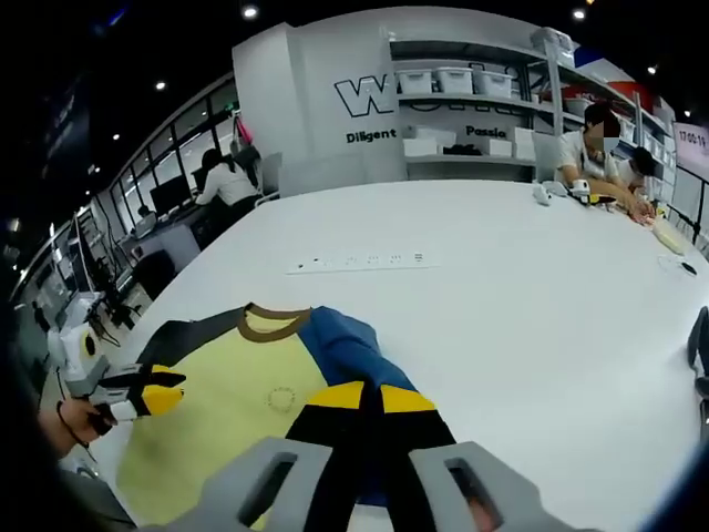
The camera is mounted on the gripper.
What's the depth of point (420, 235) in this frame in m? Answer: 0.484
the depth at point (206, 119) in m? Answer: 2.360
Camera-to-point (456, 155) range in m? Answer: 1.633
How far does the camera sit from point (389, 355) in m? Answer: 0.260
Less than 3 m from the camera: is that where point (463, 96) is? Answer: Yes
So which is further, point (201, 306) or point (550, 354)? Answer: point (201, 306)
